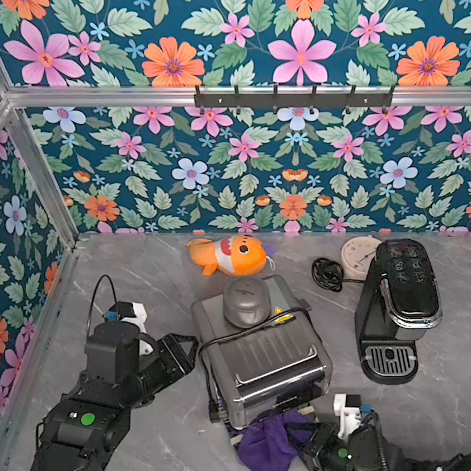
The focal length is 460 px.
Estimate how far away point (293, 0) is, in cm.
81.8
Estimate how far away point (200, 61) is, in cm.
90.6
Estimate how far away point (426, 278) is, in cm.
83.2
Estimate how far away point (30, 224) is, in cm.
109.1
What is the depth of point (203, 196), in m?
1.174
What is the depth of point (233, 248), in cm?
107.3
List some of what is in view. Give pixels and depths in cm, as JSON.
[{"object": "black capsule coffee machine", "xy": [398, 296], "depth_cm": 82.0}, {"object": "black hook rail", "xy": [236, 101], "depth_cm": 93.5}, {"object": "espresso machine black cord", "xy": [308, 319], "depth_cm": 76.1}, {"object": "round beige coaster", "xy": [357, 253], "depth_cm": 115.4}, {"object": "grey water tank lid", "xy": [246, 299], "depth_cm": 70.5}, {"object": "orange plush fish toy", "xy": [239, 255], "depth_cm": 106.9}]
